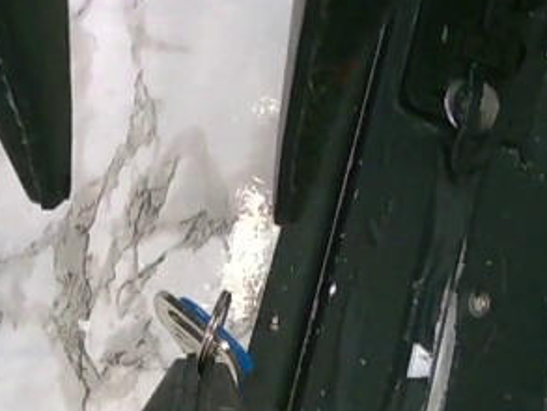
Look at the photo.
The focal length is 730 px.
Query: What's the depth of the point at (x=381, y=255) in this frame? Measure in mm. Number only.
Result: 353
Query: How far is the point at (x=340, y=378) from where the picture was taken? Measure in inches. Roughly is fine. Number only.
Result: 13
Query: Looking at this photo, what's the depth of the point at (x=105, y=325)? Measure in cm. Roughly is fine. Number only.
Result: 31
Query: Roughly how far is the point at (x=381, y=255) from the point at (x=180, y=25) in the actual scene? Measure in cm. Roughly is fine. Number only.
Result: 14
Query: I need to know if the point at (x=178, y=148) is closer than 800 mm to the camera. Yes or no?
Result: Yes
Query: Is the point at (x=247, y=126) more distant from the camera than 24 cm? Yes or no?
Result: Yes
